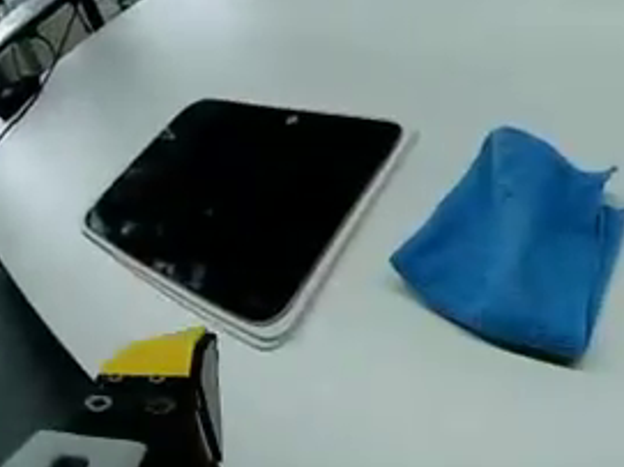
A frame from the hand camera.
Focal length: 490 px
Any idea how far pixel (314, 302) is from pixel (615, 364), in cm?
14.1cm.

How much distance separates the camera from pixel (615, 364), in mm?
161mm.

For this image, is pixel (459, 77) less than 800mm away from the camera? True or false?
True.

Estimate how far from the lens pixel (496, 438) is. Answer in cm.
16.6cm.

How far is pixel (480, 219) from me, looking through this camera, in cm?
21.8cm.

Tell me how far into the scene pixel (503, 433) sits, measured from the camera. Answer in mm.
166mm.

